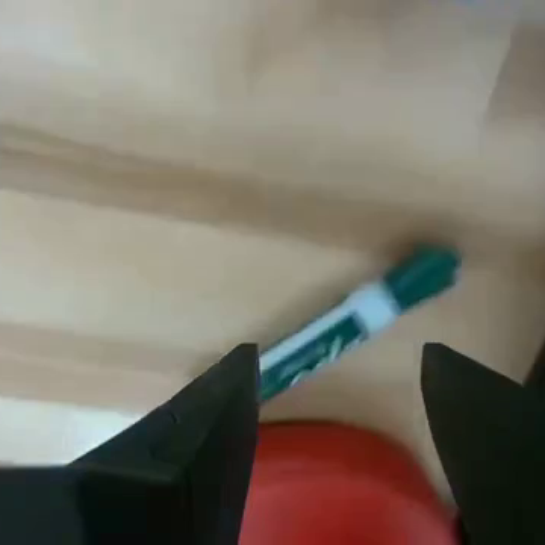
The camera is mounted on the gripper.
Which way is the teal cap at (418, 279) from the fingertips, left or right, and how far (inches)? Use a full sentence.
Taken left-right from the claw, the teal cap at (418, 279) is located 1.4 inches to the right.
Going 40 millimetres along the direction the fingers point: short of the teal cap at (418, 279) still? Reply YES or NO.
YES
